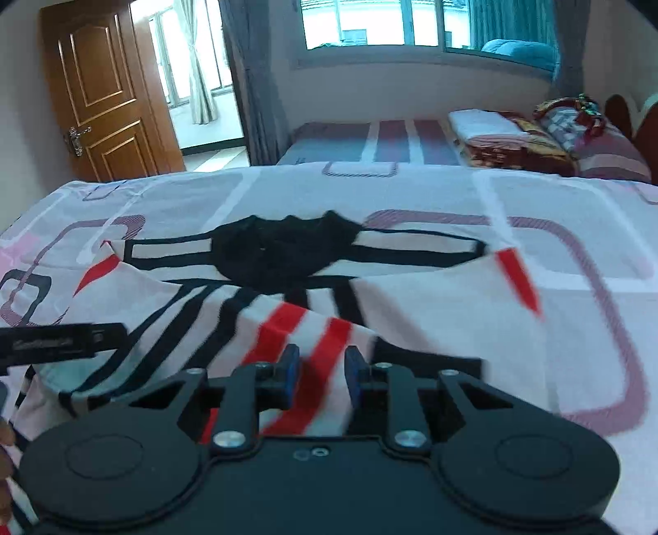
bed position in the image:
<576, 205>
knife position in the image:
not visible
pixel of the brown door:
<107, 95>
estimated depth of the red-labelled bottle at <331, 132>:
not in this picture
